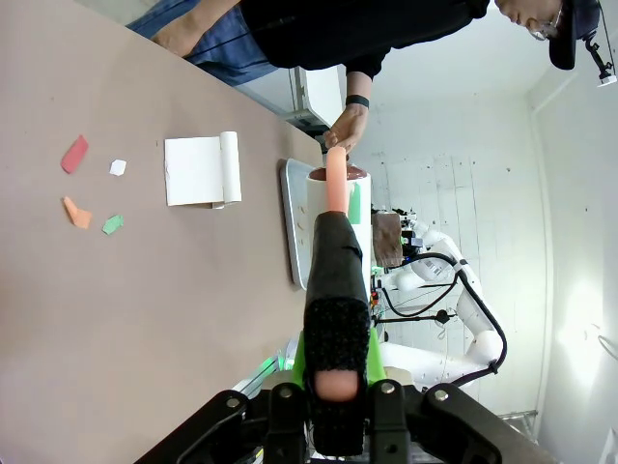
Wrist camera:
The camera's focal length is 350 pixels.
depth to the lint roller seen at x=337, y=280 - 10.2 centimeters
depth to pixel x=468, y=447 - 7.9 centimeters
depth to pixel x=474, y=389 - 358.7 centimeters
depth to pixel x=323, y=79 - 148.2 centimeters
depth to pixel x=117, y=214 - 39.1 centimeters
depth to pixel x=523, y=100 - 315.6 centimeters
